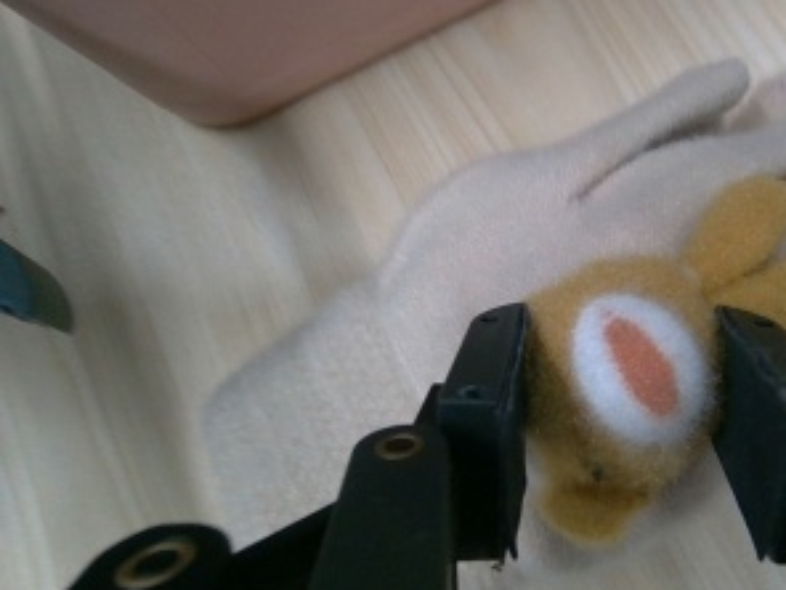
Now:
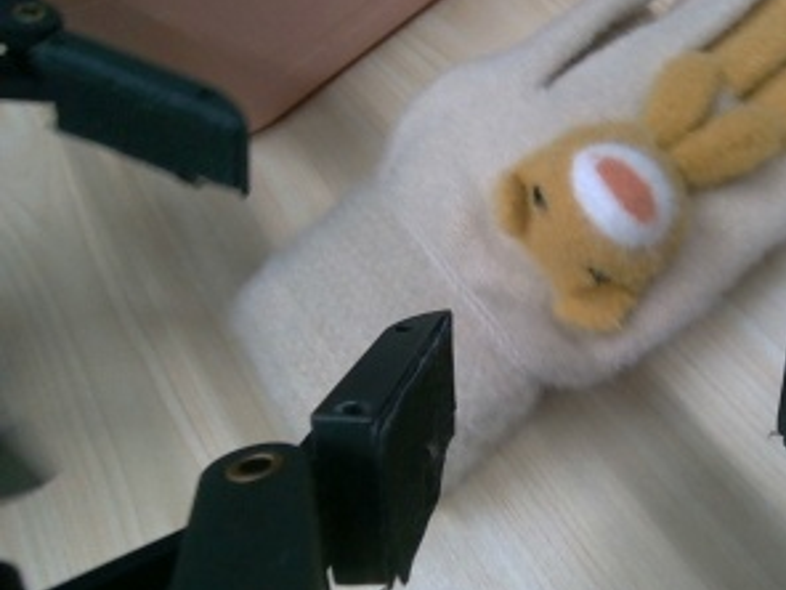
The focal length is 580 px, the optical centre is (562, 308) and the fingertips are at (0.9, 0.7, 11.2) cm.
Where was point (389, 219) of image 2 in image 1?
[383, 346]
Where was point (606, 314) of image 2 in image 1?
[600, 527]
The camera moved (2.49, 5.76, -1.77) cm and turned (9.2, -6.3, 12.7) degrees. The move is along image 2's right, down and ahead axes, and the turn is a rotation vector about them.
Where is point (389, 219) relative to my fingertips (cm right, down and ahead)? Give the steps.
In image 1: (383, 346)
Lens distortion: small
With the camera's turn undone = (383, 346) rotated by (-9.2, 6.3, -12.7) degrees = (469, 470)
Parallax in y = 470 − 219 = 251 px
Pixels from centre = 470 − 308 = 162 px
Depth = (focal length × move down − pixels from centre × move ahead) ÷ parallax = (580 × 5.76 − 162 × (-1.77)) ÷ 251 = (3340.8 − (-286.74)) ÷ 251 = 3627.54 ÷ 251 = 14.5 cm
Right of the camera = (x − centre x) × depth ÷ focal length = (389 − 562) × 14.5 ÷ 580 = -4.3 cm
Down from the camera = (y − centre y) × depth ÷ focal length = (219 − 308) × 14.5 ÷ 580 = -2.2 cm
Offset = (right, down, depth) − fingertips = (-4.3, -2.2, 14.5) − (0.9, 0.7, 11.2) = (-5.2, -2.9, 3.3) cm
If I closed now, would that point be between the fingertips? no
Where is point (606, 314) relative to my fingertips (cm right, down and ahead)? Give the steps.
In image 1: (600, 527)
Lens distortion: small
With the camera's turn undone = (600, 527) rotated by (-9.2, 6.3, -12.7) degrees = (733, 623)
Parallax in y = 623 − 314 = 309 px
Pixels from centre = 623 − 308 = 315 px
Depth = (focal length × move down − pixels from centre × move ahead) ÷ parallax = (580 × 5.76 − 315 × (-1.77)) ÷ 309 = (3340.8 − (-557.55)) ÷ 309 = 3898.35 ÷ 309 = 12.6 cm
Right of the camera = (x − centre x) × depth ÷ focal length = (606 − 562) × 12.6 ÷ 580 = 1.0 cm
Down from the camera = (y − centre y) × depth ÷ focal length = (314 − 308) × 12.6 ÷ 580 = 0.1 cm
Offset = (right, down, depth) − fingertips = (1.0, 0.1, 12.6) − (0.9, 0.7, 11.2) = (0.1, -0.6, 1.4) cm
If I closed now, would that point be between the fingertips? maybe
